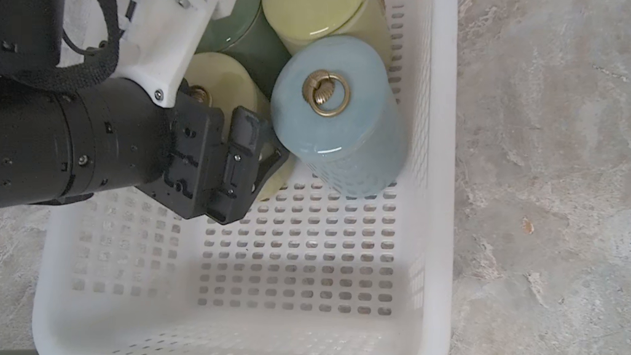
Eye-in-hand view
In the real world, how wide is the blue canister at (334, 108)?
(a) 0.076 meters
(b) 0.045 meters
a
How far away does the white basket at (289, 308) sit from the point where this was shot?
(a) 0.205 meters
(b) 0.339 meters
b
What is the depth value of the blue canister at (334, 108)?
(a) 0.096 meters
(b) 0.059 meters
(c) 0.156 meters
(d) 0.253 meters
d
